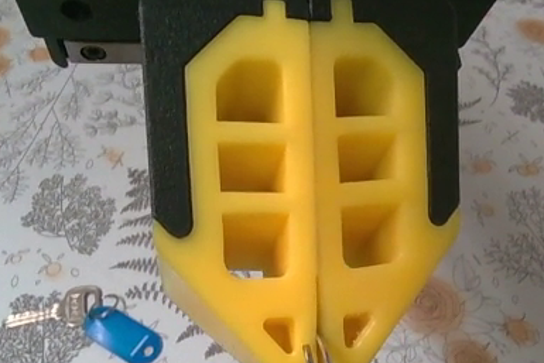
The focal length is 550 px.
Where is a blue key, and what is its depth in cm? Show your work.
Location: (109, 328)
Opposite edges: (113, 352), (132, 319)
Apparent span = sqrt((132 - 113)^2 + (352 - 319)^2) = 38 px
Actual span ≈ 2.0 cm
Distance = focal length * actual span / apparent span = 550 * 2.0 / 38 = 28.9 cm
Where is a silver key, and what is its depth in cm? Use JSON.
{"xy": [81, 300], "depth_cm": 32.3}
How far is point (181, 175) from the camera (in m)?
0.083
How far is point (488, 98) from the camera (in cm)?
45.3
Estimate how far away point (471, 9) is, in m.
0.131
